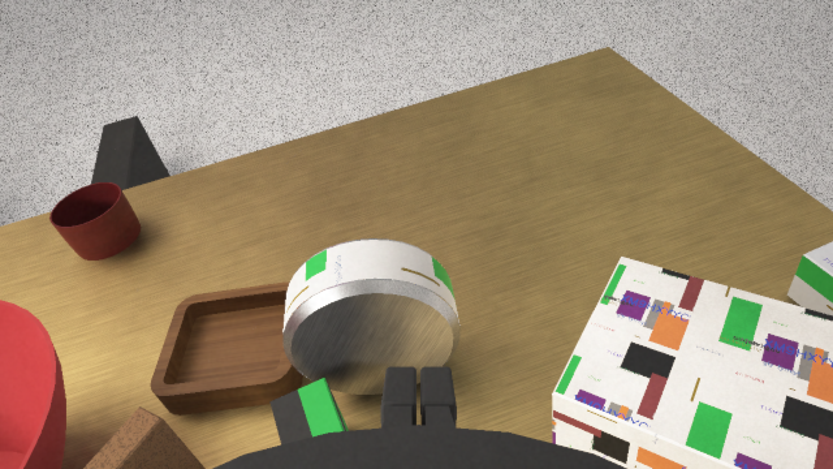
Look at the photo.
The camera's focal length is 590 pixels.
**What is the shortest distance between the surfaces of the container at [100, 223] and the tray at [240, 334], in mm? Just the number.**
108

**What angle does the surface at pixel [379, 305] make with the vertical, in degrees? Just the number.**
0

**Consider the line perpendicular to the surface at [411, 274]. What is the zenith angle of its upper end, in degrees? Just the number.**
37

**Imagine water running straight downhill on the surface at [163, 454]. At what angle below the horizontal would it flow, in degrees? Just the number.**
90

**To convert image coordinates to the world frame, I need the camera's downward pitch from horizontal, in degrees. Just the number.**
42

